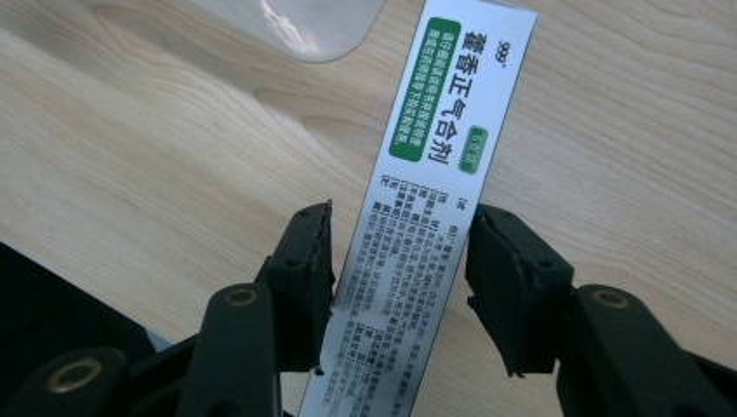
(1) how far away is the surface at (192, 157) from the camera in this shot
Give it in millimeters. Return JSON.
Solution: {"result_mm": 193}
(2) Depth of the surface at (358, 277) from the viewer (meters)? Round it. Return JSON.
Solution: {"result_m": 0.09}
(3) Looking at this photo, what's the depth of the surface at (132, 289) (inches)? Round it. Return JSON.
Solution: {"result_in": 8}
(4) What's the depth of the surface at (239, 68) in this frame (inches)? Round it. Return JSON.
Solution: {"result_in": 8}
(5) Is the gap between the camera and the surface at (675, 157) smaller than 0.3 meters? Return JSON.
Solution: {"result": true}
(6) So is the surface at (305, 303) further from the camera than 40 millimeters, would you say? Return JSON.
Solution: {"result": true}
